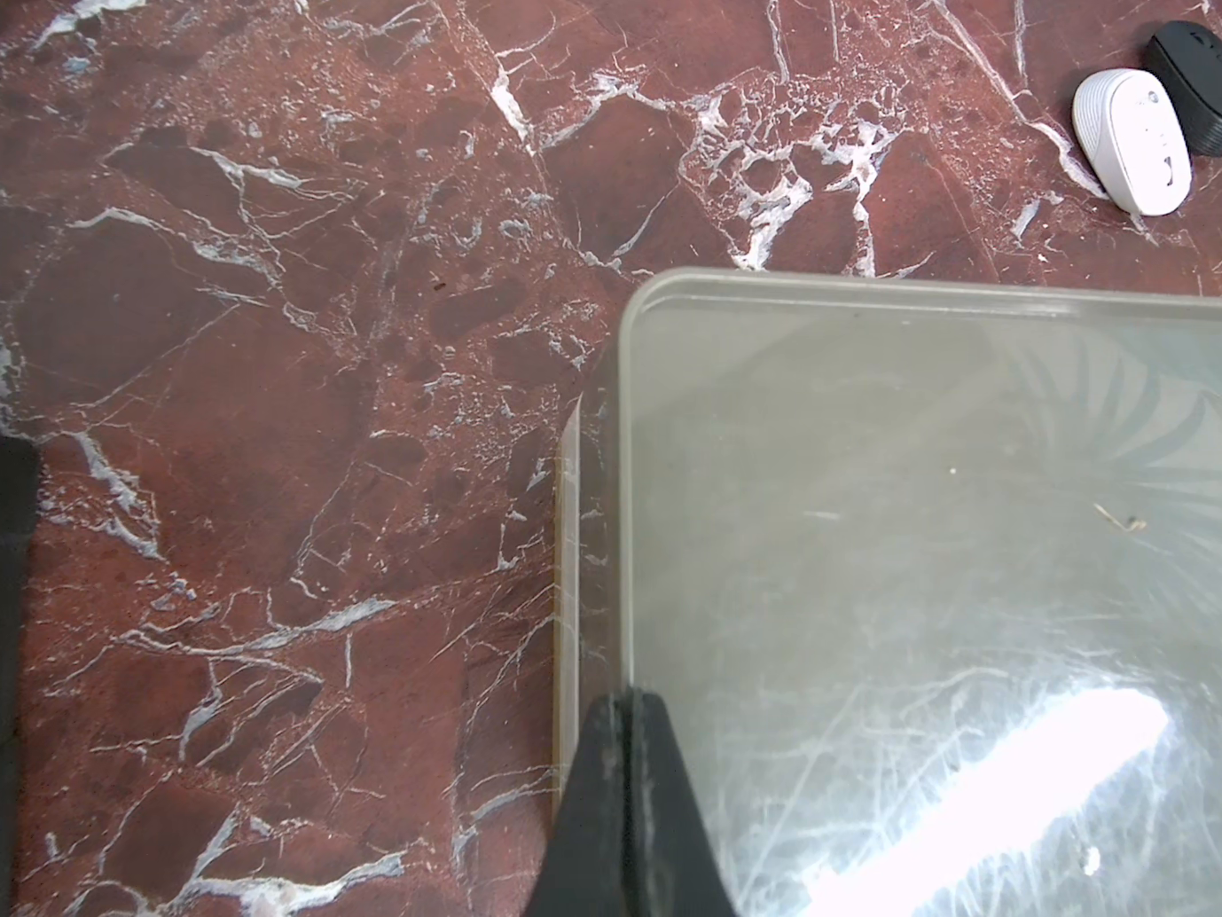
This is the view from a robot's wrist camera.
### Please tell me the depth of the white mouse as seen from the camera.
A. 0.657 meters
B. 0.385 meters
B

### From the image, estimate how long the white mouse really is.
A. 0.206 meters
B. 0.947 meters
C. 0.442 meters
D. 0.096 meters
D

